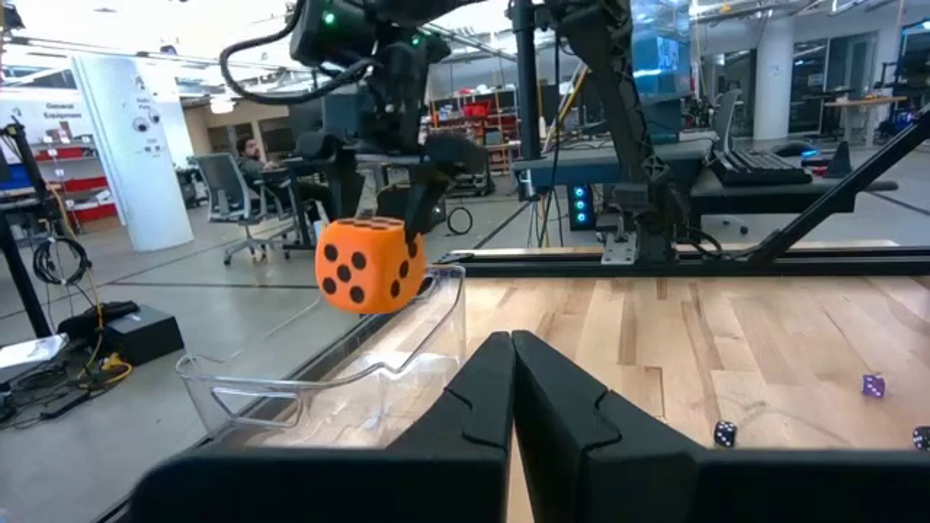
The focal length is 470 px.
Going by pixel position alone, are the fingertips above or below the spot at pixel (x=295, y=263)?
The fingertips appear below the spot at pixel (x=295, y=263) in the photo.
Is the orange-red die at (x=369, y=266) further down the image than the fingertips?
No.
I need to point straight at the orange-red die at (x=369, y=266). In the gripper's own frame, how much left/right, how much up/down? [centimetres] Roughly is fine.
The gripper should go 10 centimetres left and 9 centimetres down.
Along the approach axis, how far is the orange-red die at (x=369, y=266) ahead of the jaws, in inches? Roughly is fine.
Around 12 inches forward.
